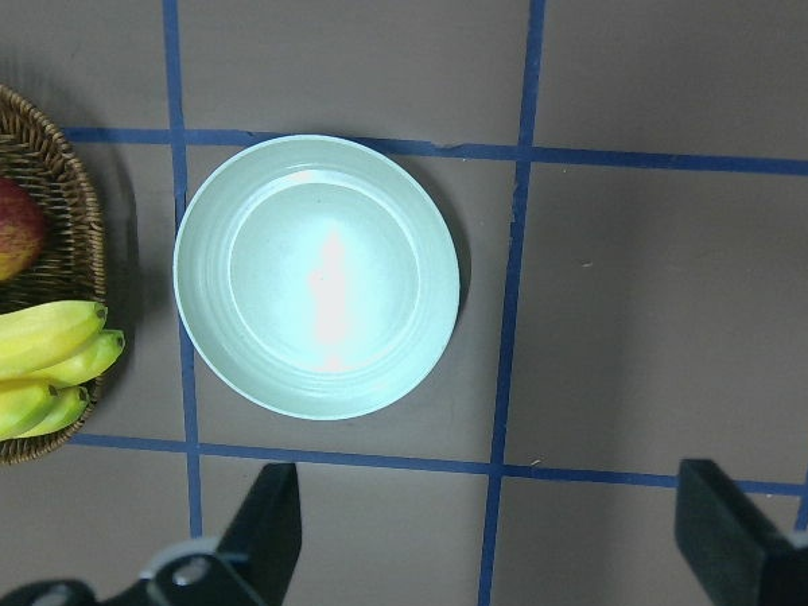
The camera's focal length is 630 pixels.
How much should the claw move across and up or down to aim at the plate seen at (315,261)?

left: 10.7 centimeters, up: 2.0 centimeters

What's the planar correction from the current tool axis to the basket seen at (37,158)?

left: 29.7 centimeters, up: 9.2 centimeters

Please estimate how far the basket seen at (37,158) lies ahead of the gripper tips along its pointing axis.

roughly 29.1 centimeters

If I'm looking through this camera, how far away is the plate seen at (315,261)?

roughly 44.4 centimeters

